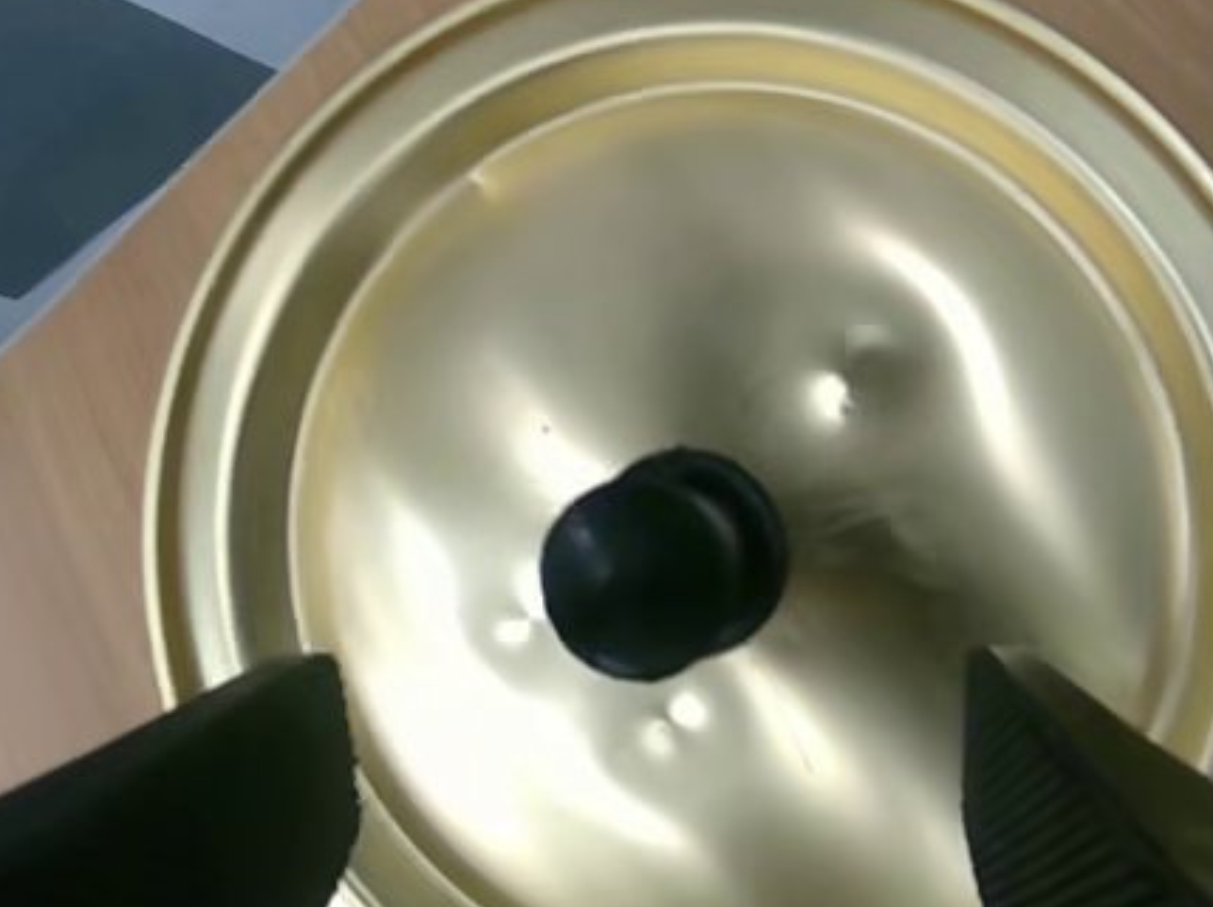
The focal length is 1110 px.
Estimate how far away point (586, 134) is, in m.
0.163
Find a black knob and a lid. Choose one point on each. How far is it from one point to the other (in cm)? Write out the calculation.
Black knob: at (663, 563), depth ≈ 12.7 cm
Lid: at (790, 216), depth ≈ 15.8 cm
Gap across the image ≈ 4.8 cm
Depth gap = 15.8 − 12.7 = 3.1 cm
Straight-line distance = √(gap across the image² + depth gap²) = √(4.8² + 3.1²) = 5.7 cm
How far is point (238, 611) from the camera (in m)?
0.171
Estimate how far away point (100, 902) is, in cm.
7.6
